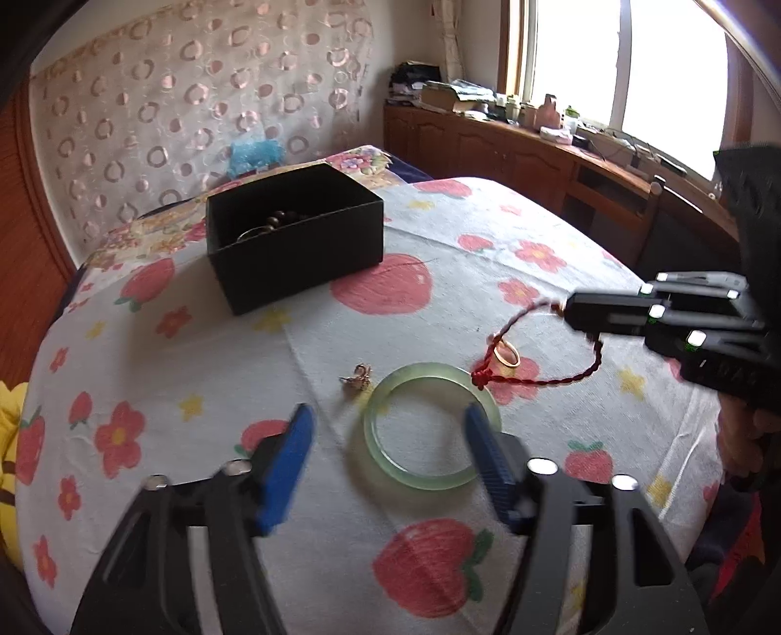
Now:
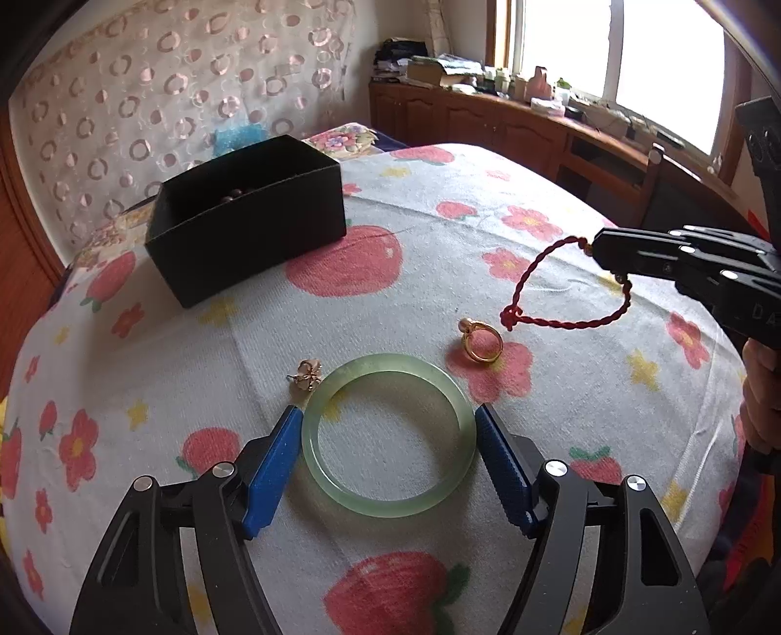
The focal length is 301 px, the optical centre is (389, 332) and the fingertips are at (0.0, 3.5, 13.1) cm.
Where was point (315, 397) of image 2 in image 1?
[375, 395]
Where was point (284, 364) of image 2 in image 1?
[337, 368]
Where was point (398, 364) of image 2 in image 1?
[434, 371]
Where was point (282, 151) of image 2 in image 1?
[326, 181]
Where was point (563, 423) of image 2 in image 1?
[563, 421]
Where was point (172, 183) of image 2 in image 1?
[218, 200]
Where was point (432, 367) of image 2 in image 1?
[461, 375]
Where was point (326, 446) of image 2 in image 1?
[379, 433]
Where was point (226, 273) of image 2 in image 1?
[279, 288]
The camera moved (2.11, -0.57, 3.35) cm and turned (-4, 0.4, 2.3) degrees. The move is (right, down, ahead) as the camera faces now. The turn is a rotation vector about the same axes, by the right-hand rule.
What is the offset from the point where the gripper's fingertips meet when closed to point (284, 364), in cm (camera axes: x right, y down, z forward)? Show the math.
Same point in image 1: (337, 368)
Lens distortion: too large to triangulate
Estimated depth ≈ 14.2 cm
Right of the camera ≈ -5.2 cm
Down from the camera ≈ 1.6 cm
From the fingertips = (right, down, depth) − fingertips = (-5.2, 1.6, 14.2) − (0.0, 3.5, 13.1) = (-5.2, -1.9, 1.1) cm
Is that point where the fingertips would close? no
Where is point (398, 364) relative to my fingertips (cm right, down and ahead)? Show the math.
Same point in image 1: (434, 371)
Lens distortion: small
Without the rotation = (434, 371) rotated by (4, -0.4, -2.3) degrees = (433, 348)
Parallax in x = 433 − 398 = 35 px
Pixels from centre = 433 − 389 = 44 px
Depth = (focal length × move right − pixels from centre × move ahead) / parallax = (301 × 2.11 − 44 × 3.35) / 35 = (635.11 − 147.4) / 35 = 487.71 / 35 = 13.9 cm
Right of the camera = (x − centre x) × depth / focal length = (398 − 389) × 13.9 / 301 = 0.4 cm
Down from the camera = (y − centre y) × depth / focal length = (364 − 332) × 13.9 / 301 = 1.5 cm
From the fingertips = (right, down, depth) − fingertips = (0.4, 1.5, 13.9) − (0.0, 3.5, 13.1) = (0.4, -2.0, 0.8) cm
Is that point where the fingertips would close? maybe
